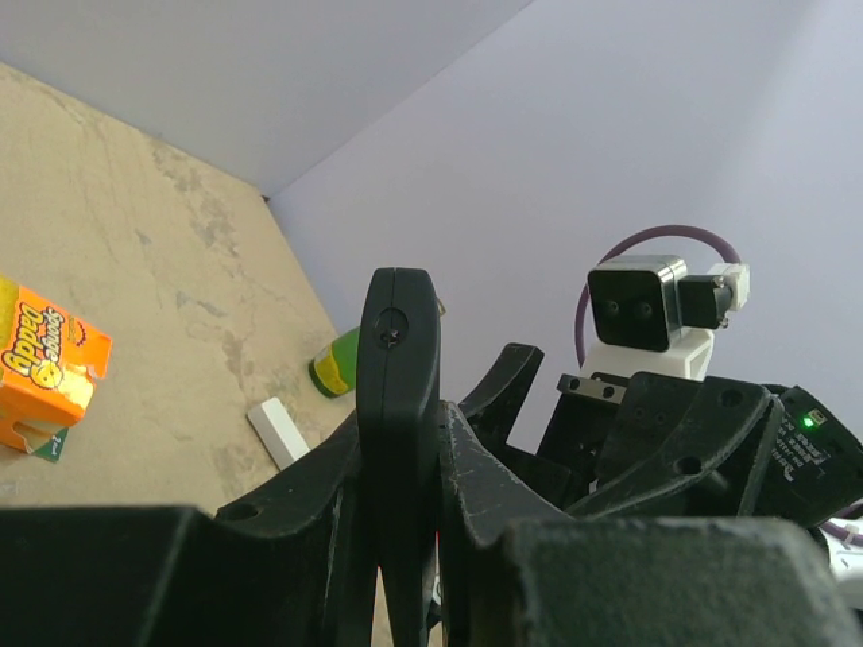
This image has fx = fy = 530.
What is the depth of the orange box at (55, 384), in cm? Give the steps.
Physical span: about 9.3 cm
Edge pixels: (55, 305), (55, 460)
Apparent span = 460 - 305 = 155 px
Depth = focal length * physical span / apparent span = 530 * 9.3 / 155 = 31.8 cm
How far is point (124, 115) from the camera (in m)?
0.60
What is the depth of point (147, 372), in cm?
41.9
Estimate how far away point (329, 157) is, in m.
0.90
